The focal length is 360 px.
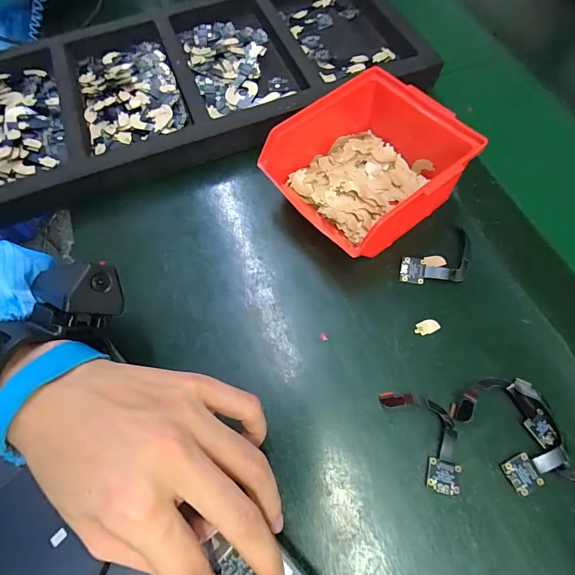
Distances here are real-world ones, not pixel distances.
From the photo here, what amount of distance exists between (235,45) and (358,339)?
34.8 cm

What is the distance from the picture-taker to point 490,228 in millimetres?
294

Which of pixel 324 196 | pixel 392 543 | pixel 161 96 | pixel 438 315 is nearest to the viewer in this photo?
pixel 392 543

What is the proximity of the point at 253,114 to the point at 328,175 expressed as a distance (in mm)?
90

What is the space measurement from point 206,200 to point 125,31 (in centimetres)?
23.6

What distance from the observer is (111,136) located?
34.7cm

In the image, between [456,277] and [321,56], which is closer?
[456,277]

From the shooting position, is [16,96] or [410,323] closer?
[410,323]

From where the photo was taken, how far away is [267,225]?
317mm

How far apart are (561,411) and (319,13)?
1.485ft

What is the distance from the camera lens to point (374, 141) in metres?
0.333

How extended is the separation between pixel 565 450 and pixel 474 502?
68mm

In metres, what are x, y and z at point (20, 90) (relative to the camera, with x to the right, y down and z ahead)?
(-0.288, -0.212, 0.385)

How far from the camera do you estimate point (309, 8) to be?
1.346 ft

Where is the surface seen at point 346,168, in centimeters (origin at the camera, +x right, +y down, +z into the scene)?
(5.3, -10.7, 32.1)

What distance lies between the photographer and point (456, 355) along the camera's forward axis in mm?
260

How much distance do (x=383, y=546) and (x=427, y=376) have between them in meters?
0.109

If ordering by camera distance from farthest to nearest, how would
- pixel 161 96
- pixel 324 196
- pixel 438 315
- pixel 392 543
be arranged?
pixel 161 96
pixel 324 196
pixel 438 315
pixel 392 543

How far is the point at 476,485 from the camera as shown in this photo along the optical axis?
0.228 m

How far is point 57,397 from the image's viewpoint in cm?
17.8

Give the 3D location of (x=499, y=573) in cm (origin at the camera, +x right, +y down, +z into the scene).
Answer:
(12.4, 16.7, 20.9)

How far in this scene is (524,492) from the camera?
0.224 meters

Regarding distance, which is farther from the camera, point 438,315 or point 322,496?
point 438,315
